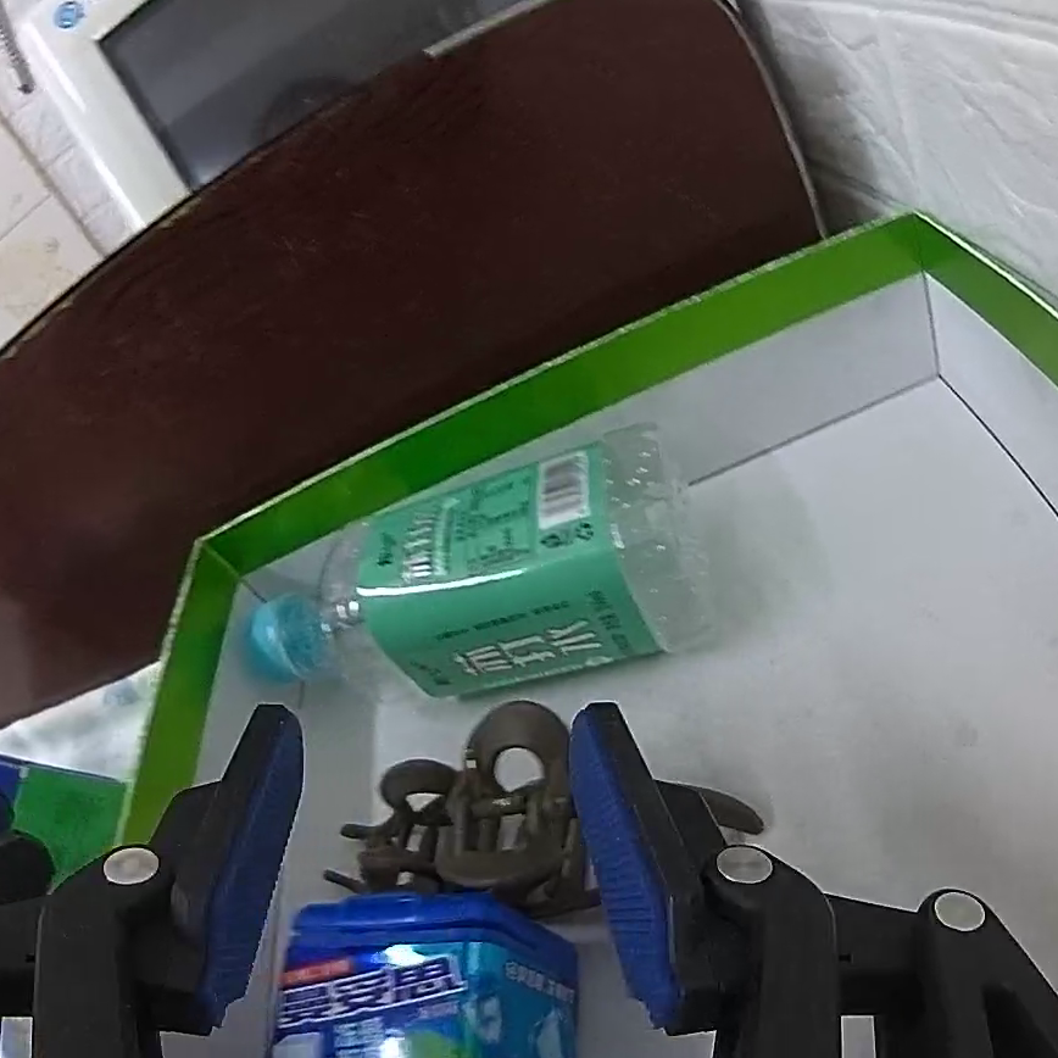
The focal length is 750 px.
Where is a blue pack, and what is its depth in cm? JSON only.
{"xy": [427, 1018], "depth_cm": 11.9}
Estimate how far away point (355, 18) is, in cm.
21.0
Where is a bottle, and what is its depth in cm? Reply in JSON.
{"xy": [568, 561], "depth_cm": 18.7}
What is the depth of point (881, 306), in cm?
20.4
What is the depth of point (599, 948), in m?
0.162
